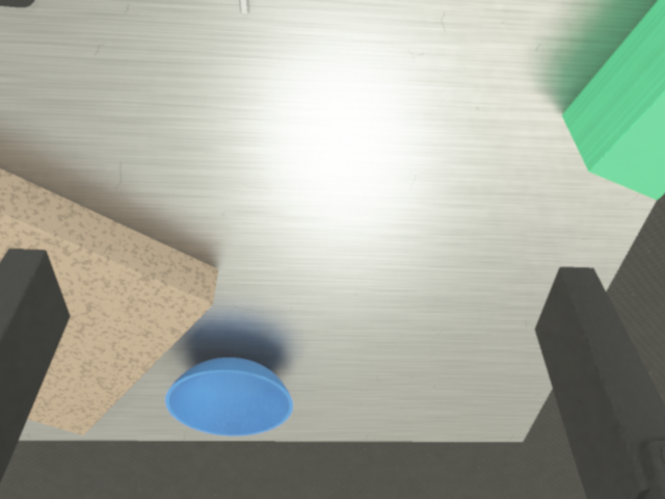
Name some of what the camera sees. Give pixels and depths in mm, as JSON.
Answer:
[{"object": "bowl", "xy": [230, 398], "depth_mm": 532}, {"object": "box", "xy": [90, 261], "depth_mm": 371}]

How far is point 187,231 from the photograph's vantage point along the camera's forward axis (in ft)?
1.308

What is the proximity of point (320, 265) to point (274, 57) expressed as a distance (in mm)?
155

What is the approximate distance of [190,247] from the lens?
409 millimetres

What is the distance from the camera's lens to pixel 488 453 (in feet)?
7.961

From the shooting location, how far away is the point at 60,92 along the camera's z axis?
0.326m

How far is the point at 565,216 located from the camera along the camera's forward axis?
39.4cm

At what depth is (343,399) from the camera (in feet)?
1.793

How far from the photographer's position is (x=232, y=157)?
0.358 metres

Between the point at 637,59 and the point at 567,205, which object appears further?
the point at 567,205

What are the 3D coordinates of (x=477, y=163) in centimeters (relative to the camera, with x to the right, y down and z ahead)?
(8.5, -5.0, 36.3)

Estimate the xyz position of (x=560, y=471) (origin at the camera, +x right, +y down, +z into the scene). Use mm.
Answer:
(942, 916, 2552)

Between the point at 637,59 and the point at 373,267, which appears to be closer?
the point at 637,59

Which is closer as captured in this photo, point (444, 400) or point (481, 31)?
point (481, 31)

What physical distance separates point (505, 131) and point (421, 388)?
26.6cm

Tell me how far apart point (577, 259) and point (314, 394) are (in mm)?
248

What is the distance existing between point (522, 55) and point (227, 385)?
13.66 inches

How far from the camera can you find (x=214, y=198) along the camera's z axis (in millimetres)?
379
